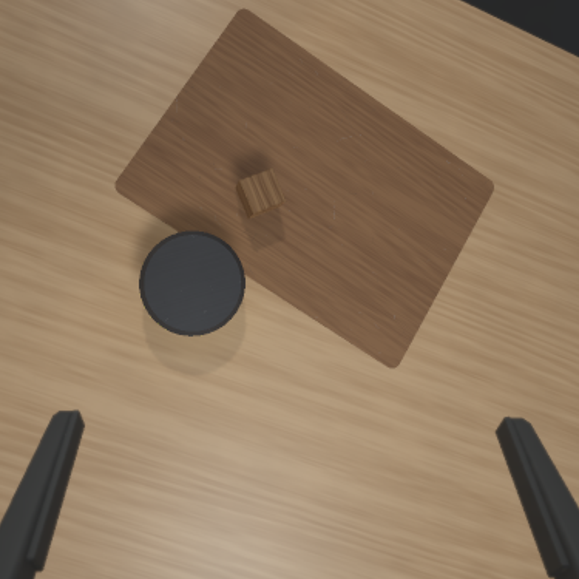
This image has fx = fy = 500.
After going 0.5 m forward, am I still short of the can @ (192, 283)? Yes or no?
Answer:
no
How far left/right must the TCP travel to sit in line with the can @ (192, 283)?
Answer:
Looks like 6.4 cm to the left.
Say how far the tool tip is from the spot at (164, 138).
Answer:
I estimate 35.7 cm.
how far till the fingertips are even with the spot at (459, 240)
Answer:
Something like 30.0 cm.
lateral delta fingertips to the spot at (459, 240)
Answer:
Should be 18.1 cm to the right.
